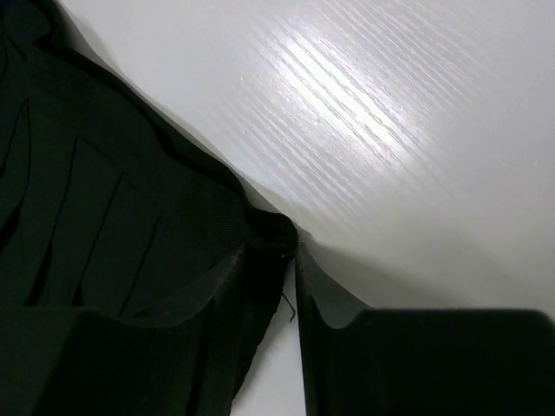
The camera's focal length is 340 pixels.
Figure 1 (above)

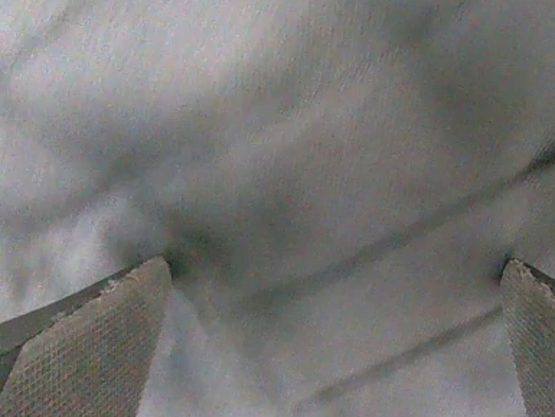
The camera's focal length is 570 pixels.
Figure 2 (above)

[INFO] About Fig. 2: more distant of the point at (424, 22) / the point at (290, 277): the point at (290, 277)
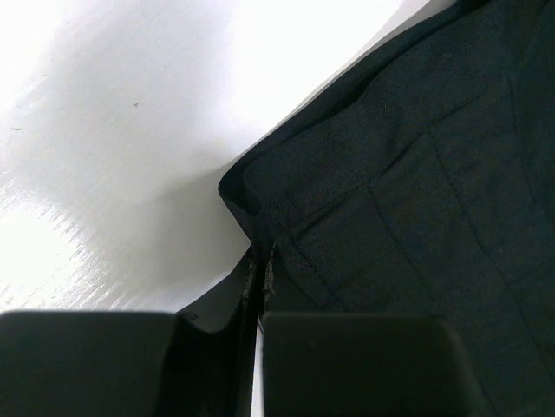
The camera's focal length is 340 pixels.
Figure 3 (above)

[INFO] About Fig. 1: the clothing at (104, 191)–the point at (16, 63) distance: 119 mm
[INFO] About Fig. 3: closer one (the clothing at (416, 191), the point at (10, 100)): the point at (10, 100)
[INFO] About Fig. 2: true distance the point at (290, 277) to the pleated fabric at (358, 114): 48 mm
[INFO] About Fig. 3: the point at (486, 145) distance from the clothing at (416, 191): 50 mm
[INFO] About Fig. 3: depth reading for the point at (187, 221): 138 mm
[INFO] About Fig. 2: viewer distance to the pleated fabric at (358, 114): 117 mm
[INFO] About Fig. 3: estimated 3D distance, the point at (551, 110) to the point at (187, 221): 206 mm
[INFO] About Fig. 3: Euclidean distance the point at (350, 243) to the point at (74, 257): 116 mm
